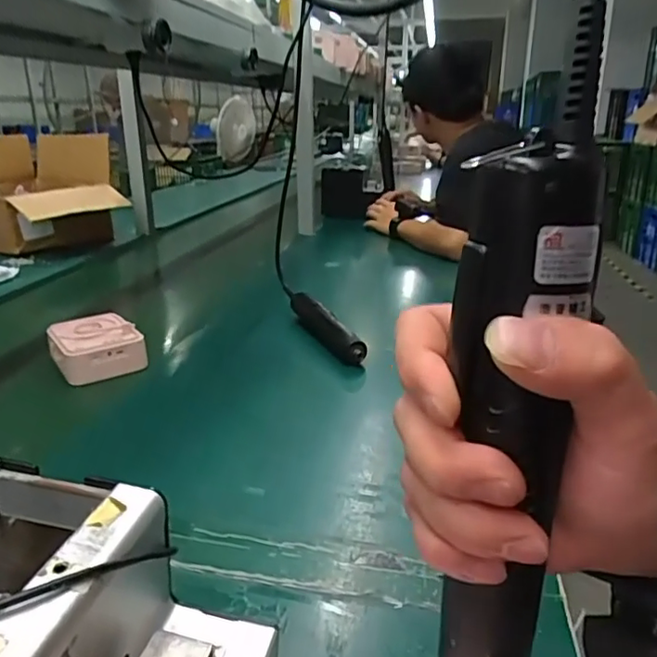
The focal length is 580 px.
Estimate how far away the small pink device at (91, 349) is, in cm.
75.4
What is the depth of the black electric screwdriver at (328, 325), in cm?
83.3
